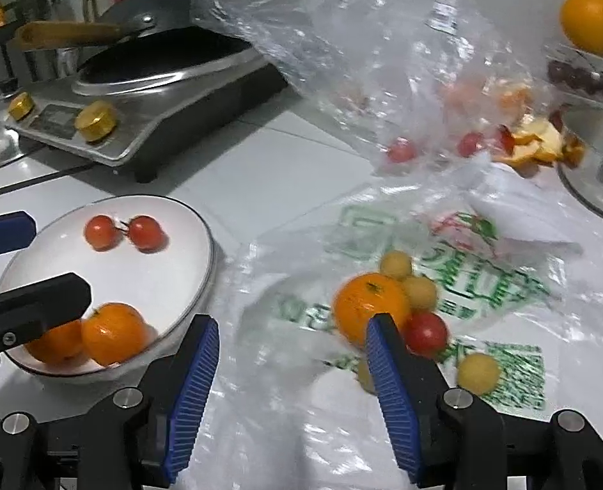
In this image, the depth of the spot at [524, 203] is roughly 223 mm.
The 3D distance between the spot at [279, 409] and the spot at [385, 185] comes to 157 mm.
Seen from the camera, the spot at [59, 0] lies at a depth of 780 mm.
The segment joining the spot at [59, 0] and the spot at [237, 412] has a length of 1147 mm.
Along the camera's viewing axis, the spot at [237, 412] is 201 mm out.
